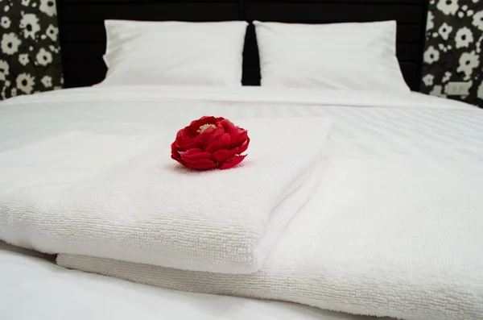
> What size is the white pillow at (329, 55) along its longest edge?
[1] 0.31 metres
[2] 0.66 metres
2
> Find the distance between the white pillow at (329, 55) and the camera.
[1] 6.06 metres
[2] 2.81 metres
[3] 0.60 metres
[4] 1.30 metres
2
